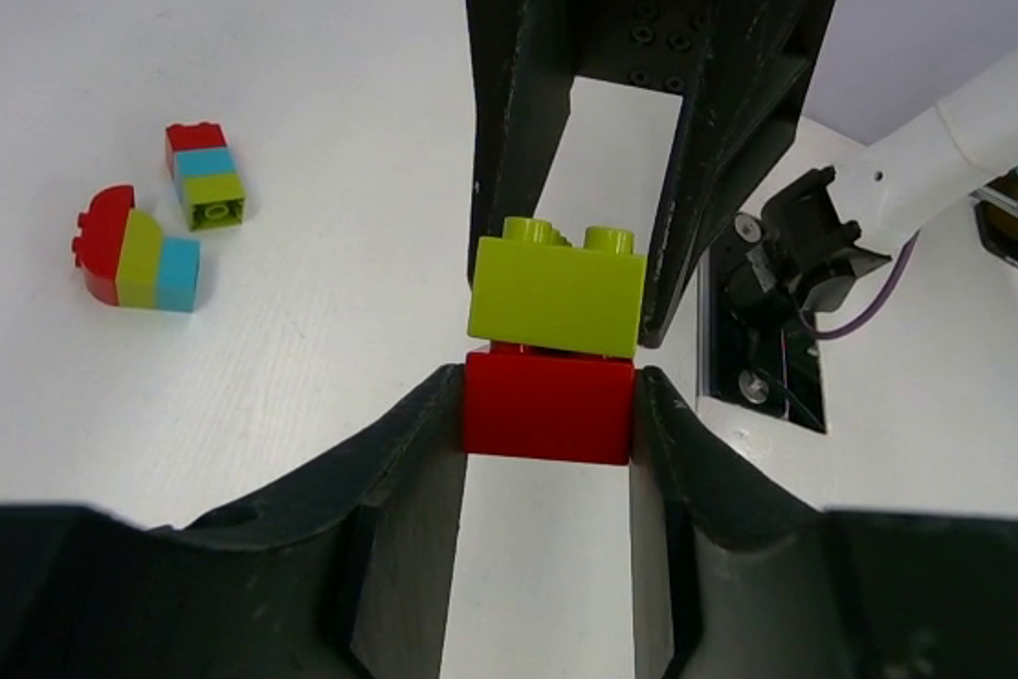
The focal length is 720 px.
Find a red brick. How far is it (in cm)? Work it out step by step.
Location: (547, 421)
Edge pixels: (543, 459), (552, 355)
Span in the image = √((552 − 543)² + (459 − 355)²) = 104 px
Real span ≈ 1.9 cm
Distance = focal length × real span ÷ span in the image = 720 × 1.9 ÷ 104 = 13.2 cm
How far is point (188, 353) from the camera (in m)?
0.407
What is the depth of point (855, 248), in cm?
48.2
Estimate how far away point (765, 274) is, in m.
0.563
